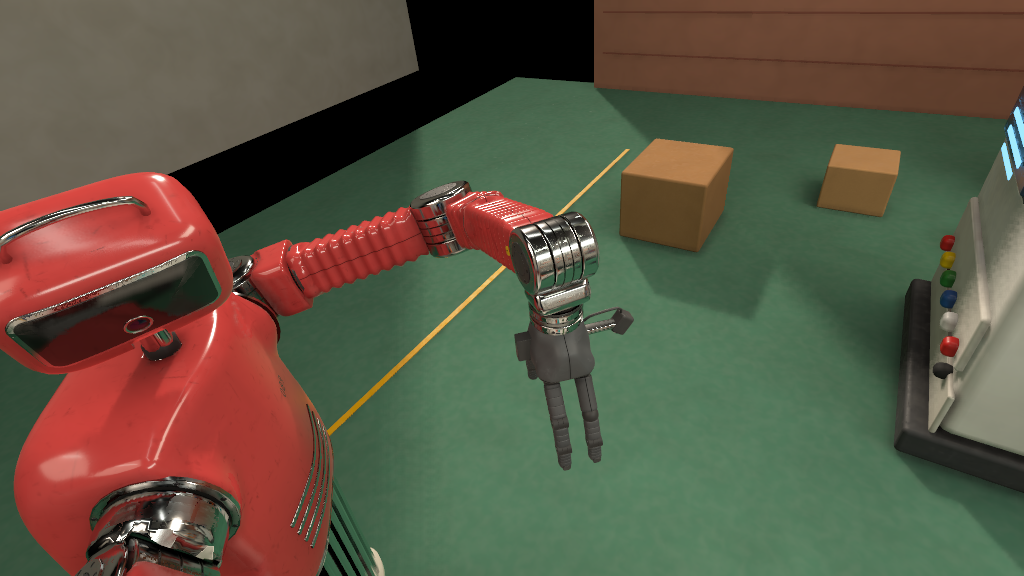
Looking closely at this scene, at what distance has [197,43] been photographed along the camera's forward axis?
4691 mm

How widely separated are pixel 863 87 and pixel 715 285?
3047 millimetres

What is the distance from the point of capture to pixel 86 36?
4.03 m

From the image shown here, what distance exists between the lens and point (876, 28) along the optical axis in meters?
4.15

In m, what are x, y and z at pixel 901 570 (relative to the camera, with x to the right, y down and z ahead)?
(1.151, 0.834, 1.546)

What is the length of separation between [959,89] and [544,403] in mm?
4359

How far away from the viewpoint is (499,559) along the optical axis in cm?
168.1

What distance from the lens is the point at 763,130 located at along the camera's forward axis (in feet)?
14.11

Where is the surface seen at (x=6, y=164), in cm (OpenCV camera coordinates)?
(-369.6, -90.3, 382.7)

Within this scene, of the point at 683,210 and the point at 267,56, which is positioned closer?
the point at 683,210

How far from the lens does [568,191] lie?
373.7 centimetres

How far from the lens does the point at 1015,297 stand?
1.44m

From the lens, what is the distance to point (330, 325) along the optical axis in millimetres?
2743

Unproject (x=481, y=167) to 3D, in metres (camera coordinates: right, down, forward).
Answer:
(-0.246, -0.972, 4.224)

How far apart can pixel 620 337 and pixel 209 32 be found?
472.7cm

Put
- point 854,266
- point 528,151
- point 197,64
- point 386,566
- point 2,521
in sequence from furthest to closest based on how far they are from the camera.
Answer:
1. point 197,64
2. point 528,151
3. point 854,266
4. point 2,521
5. point 386,566

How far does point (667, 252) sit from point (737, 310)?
0.59 metres

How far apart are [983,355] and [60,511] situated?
2117 mm

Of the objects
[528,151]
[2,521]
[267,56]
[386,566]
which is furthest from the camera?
[267,56]

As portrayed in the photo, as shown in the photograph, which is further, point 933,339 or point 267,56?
point 267,56

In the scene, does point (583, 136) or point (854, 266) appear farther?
point (583, 136)

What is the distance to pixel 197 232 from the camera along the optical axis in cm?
47.3

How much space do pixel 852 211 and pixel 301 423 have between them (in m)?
3.42
